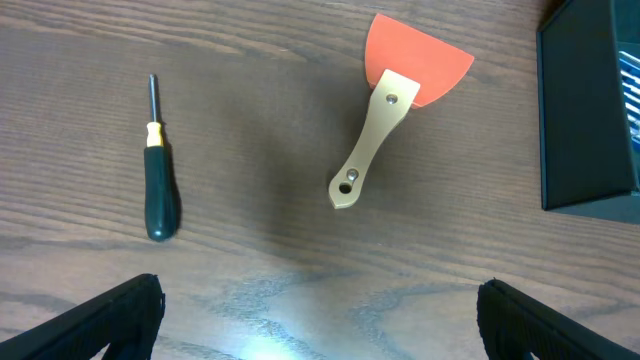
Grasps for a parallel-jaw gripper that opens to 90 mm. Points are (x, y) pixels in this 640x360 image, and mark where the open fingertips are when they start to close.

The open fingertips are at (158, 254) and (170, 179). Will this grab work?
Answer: No

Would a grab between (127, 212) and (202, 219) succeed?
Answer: Yes

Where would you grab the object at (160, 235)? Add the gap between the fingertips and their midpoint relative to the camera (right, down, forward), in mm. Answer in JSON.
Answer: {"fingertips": [[138, 184], [187, 177]], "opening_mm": 41, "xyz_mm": [-132, 1, 268]}

